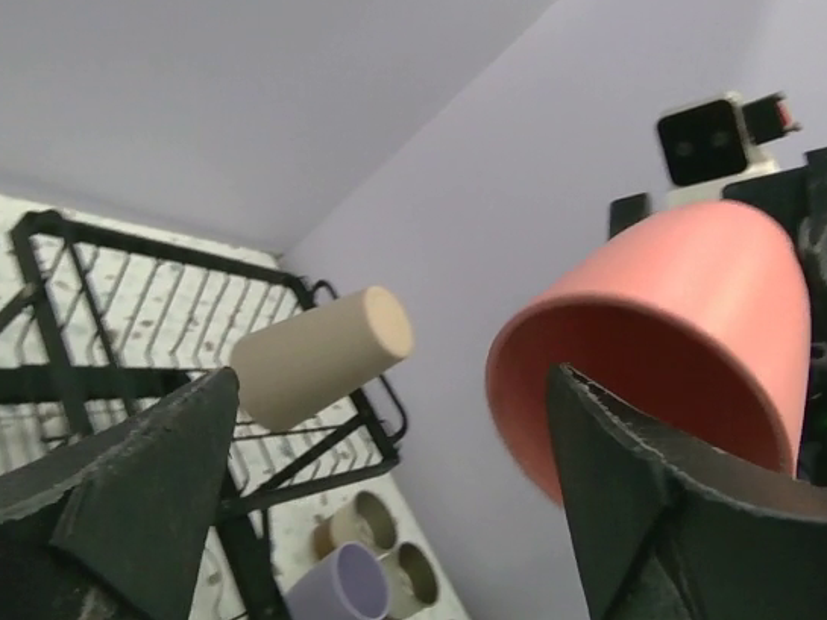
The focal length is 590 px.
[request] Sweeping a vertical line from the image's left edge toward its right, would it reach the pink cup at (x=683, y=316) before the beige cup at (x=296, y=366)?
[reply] no
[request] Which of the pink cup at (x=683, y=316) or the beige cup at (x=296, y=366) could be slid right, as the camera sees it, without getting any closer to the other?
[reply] the pink cup
